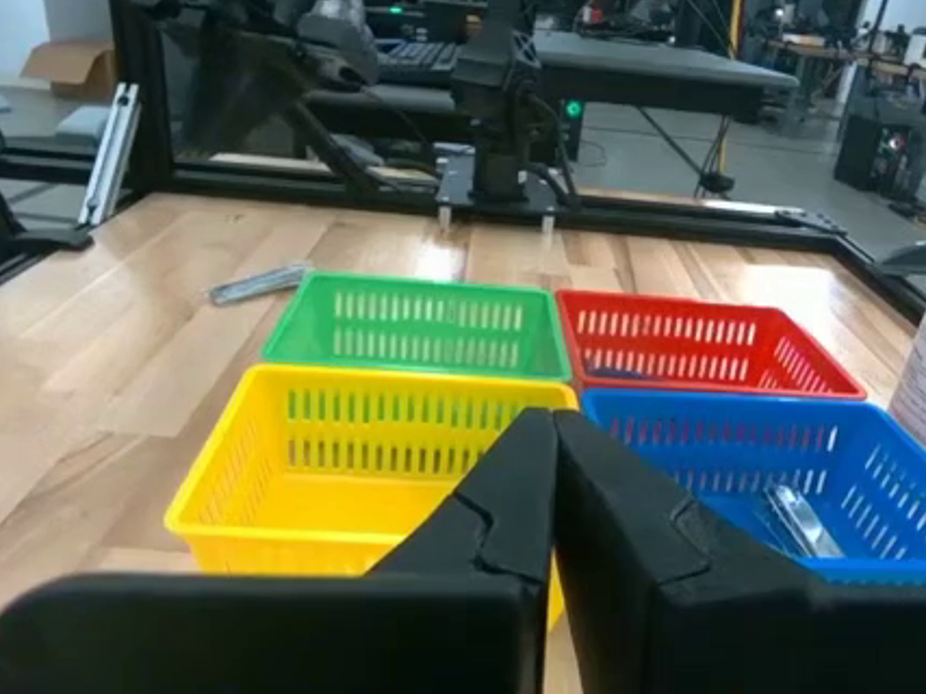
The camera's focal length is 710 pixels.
Which of these two is farther away from the gripper's fingertips: the yellow tray at pixel 343,447 or the green tray at pixel 363,322?
the green tray

For the blue tray at pixel 734,443 to end up at the green tray at pixel 363,322, does it shift right or left?
left

Compared to the blue tray at pixel 734,443, which way vertically is the green tray at pixel 363,322 in the image, down or up?
up

